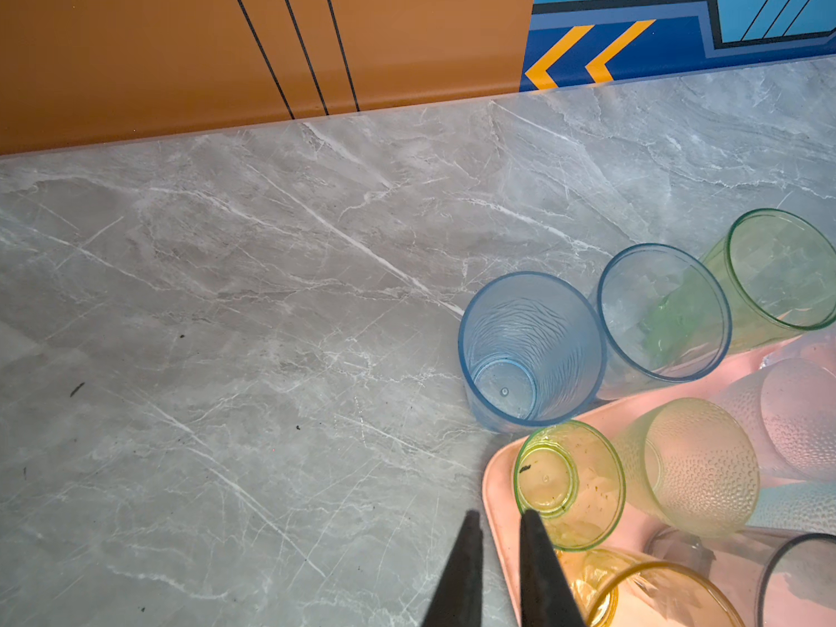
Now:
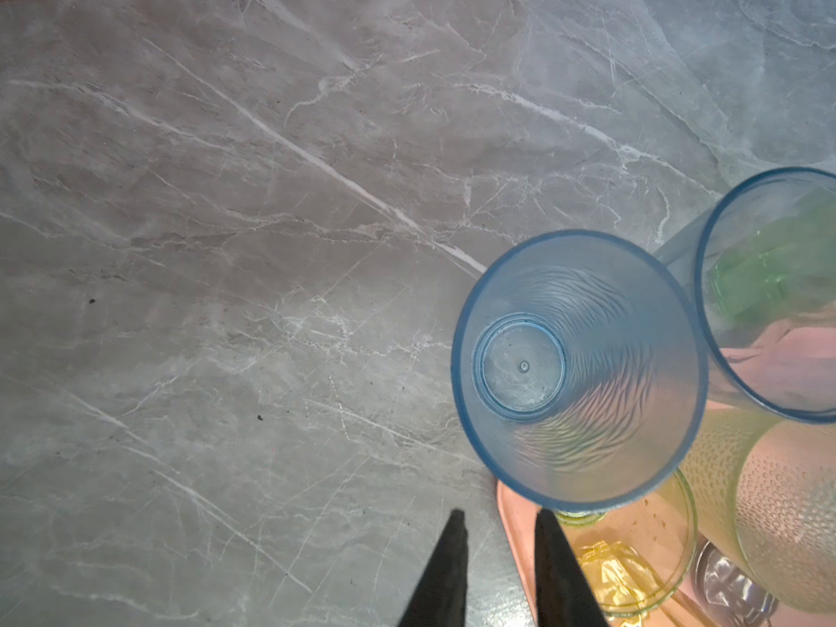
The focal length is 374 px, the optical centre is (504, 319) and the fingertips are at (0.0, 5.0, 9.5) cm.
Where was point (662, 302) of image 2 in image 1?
[582, 316]
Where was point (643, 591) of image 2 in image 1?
[592, 548]
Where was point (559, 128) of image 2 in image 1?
[530, 227]
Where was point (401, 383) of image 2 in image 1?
[410, 403]
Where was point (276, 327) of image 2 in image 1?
[318, 359]
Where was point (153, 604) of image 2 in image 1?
[190, 584]
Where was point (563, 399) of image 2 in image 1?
[535, 414]
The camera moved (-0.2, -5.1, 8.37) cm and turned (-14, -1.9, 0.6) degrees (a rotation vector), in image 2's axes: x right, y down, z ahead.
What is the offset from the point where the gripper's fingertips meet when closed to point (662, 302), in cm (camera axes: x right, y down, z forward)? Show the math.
Same point in image 1: (582, 316)
Lens distortion: small
Corrected for the turn = (582, 316) rotated by (14, 1.9, -0.6) degrees = (597, 221)
Shift in y = 221 - 302 = -81 px
Pixels from centre = 221 - 319 = -98 px
Depth = (focal length * move down - pixels from centre * move ahead) / shift = (374 * (-5.1) - (-98) * 8.37) / (-81) = (-1907.4 - (-820.26)) / (-81) = -1087.14 / (-81) = 13.4 cm
Right of the camera = (x - centre x) * depth / focal length = (662 - 504) * 13.4 / 374 = 5.7 cm
Down from the camera = (y - centre y) * depth / focal length = (302 - 319) * 13.4 / 374 = -0.6 cm
From the fingertips = (right, down, depth) - fingertips = (5.7, -0.6, 13.4) - (0.0, 5.0, 9.5) = (5.7, -5.6, 3.9) cm
Would closing now pinch that exact spot? no
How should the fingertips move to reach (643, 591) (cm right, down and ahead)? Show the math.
Same point in image 1: (592, 548)
Lens distortion: small
Corrected for the turn = (592, 548) rotated by (14, 1.9, -0.6) degrees = (597, 437)
Shift in y = 437 - 591 = -154 px
Pixels from centre = 437 - 319 = 118 px
Depth = (focal length * move down - pixels from centre * move ahead) / shift = (374 * (-5.1) - 118 * 8.37) / (-154) = (-1907.4 - 987.66) / (-154) = -2895.06 / (-154) = 18.8 cm
Right of the camera: about 7.0 cm
Down from the camera: about 12.8 cm
From the fingertips = (right, down, depth) - fingertips = (7.0, 12.8, 18.8) - (0.0, 5.0, 9.5) = (7.0, 7.8, 9.3) cm
Would closing now pinch that exact spot? no
